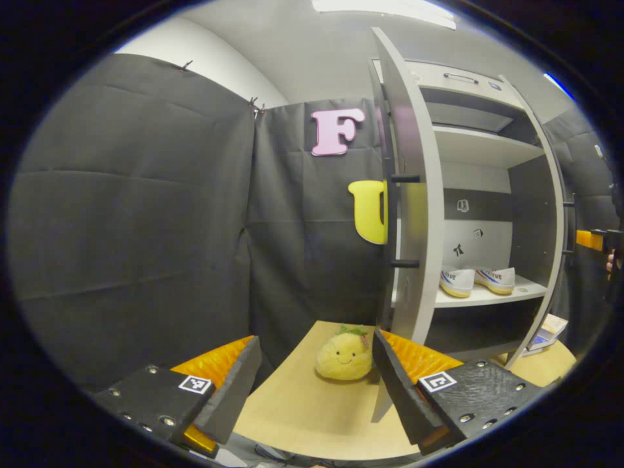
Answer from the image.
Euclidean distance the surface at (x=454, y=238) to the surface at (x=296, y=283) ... 75 cm.
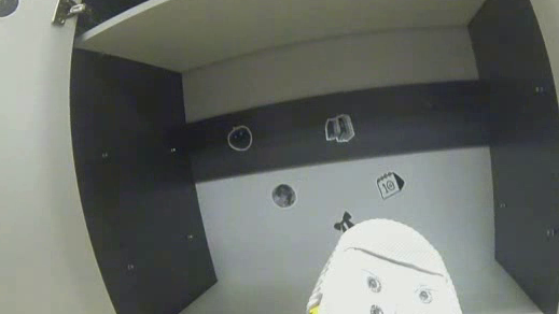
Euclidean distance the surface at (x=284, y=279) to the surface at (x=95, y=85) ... 45 cm.
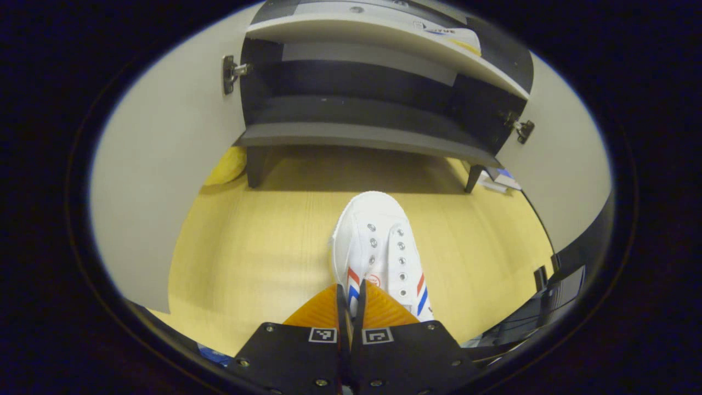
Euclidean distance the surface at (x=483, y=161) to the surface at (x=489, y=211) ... 17 cm.
